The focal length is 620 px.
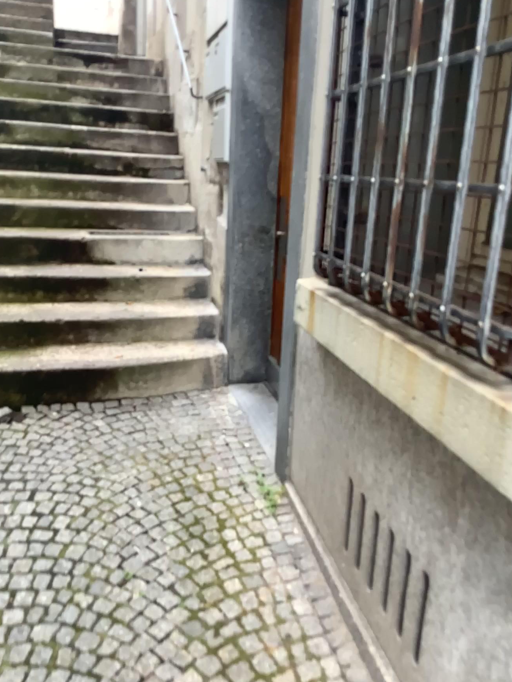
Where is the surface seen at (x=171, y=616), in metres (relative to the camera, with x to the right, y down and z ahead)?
(-0.23, 0.75, 1.69)

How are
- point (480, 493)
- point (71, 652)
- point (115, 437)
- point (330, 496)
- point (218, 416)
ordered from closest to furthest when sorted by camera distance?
point (480, 493) → point (71, 652) → point (330, 496) → point (115, 437) → point (218, 416)

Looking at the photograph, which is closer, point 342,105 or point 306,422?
point 342,105

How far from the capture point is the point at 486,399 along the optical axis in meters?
0.93

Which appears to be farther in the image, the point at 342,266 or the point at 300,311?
the point at 300,311

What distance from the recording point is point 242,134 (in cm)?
305

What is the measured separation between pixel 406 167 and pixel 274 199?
1795 mm

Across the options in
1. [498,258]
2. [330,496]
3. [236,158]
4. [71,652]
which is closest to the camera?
[498,258]

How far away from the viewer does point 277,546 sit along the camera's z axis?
1.96 meters

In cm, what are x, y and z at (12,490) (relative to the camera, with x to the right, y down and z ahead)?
(-88, 54, 221)

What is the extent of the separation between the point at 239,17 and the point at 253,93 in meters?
0.36

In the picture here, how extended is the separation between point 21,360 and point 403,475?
2.07 meters

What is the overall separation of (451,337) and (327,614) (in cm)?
95

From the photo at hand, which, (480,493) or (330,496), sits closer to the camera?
(480,493)

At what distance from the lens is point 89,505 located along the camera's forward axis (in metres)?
2.15

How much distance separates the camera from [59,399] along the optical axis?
2970 millimetres

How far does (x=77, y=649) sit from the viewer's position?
1572 mm

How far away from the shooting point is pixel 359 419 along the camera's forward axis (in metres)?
1.59

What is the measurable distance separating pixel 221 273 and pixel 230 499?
154 centimetres

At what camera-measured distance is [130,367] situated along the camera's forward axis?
10.3ft

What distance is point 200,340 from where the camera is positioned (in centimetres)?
333

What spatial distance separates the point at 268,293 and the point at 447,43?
2103 mm

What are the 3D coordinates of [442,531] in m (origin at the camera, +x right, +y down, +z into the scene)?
(0.36, 0.37, 1.21)
